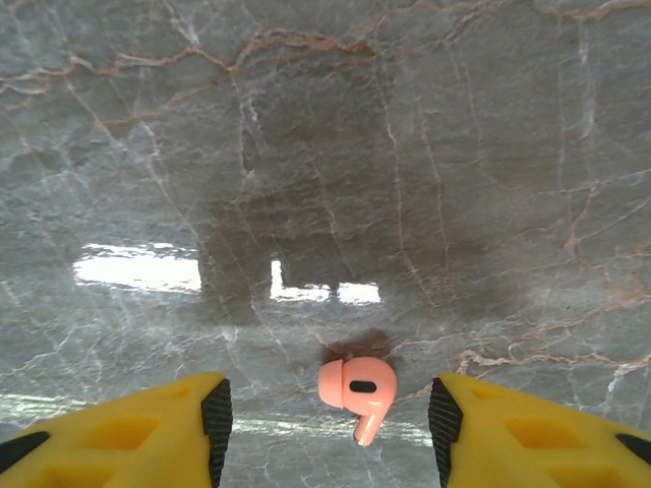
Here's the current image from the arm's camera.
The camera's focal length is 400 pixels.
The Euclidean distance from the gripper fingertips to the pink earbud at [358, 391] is 16 mm.
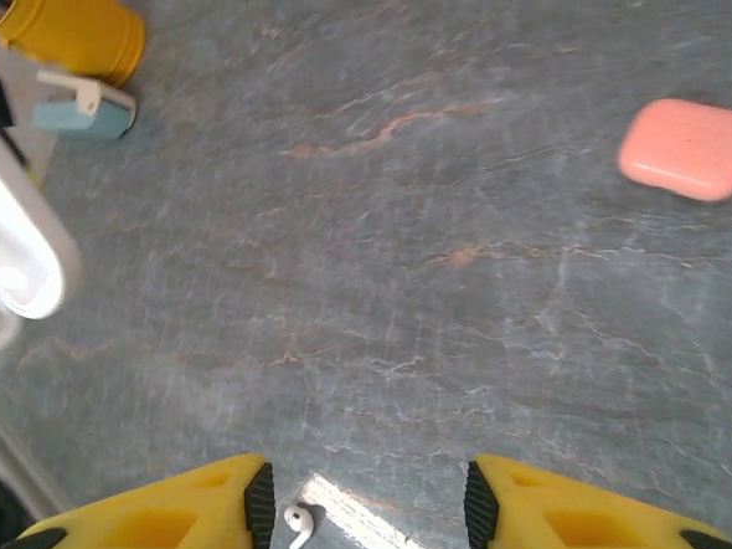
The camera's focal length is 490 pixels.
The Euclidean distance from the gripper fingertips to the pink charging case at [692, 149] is 243 mm.
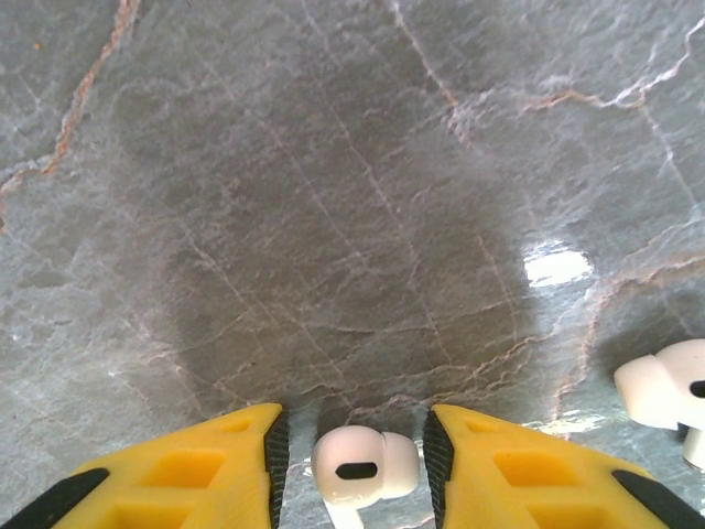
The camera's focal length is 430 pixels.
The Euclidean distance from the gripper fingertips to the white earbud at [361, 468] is 12 mm.
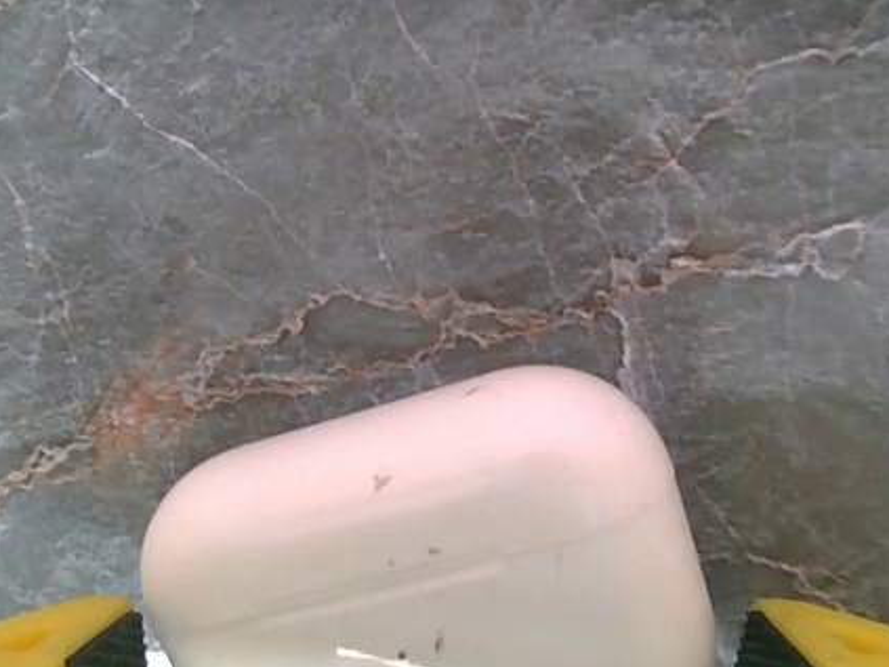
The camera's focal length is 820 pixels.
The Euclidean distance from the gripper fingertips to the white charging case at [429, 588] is 15 mm.
